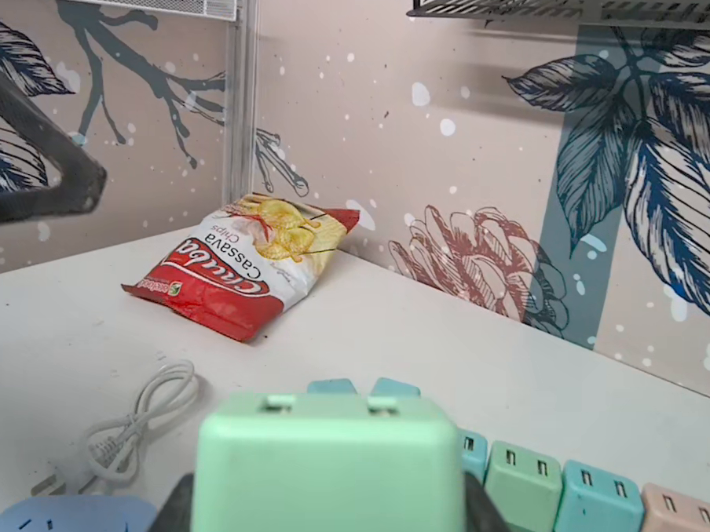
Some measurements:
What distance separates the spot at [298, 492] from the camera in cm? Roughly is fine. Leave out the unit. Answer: 8
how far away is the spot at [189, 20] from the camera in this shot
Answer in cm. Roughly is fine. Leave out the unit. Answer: 82
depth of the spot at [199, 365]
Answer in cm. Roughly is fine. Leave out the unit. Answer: 52
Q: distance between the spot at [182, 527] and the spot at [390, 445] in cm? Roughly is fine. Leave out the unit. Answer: 3
